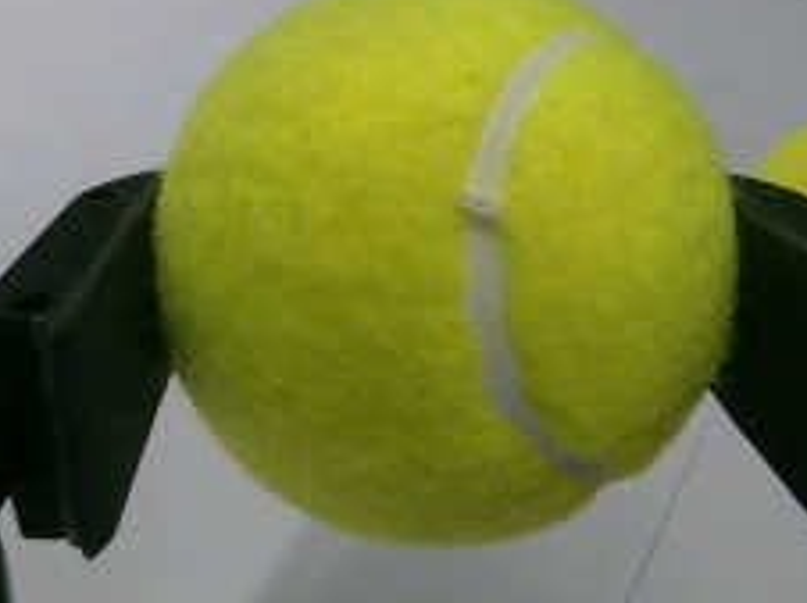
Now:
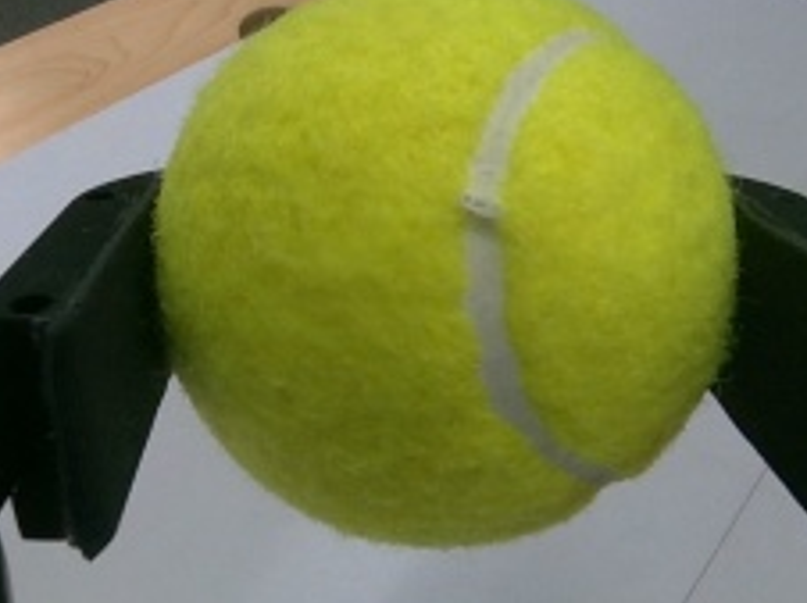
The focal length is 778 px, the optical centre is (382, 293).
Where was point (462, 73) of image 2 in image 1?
moved
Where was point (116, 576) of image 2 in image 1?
out of view
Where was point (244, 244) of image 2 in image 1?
moved
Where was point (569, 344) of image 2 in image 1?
moved
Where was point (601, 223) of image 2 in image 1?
moved
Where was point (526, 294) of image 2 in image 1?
moved
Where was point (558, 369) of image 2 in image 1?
moved
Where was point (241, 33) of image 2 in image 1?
out of view
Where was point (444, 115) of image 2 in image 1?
moved
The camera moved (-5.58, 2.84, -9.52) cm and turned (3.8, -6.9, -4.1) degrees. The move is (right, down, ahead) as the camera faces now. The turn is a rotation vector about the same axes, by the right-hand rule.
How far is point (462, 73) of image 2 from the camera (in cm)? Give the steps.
In image 1: it moved, so can't triangulate
Depth by eye ≈ 7.7 cm
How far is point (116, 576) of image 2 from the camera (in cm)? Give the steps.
In image 1: out of view, so can't triangulate
Depth by eye ≈ 22.2 cm
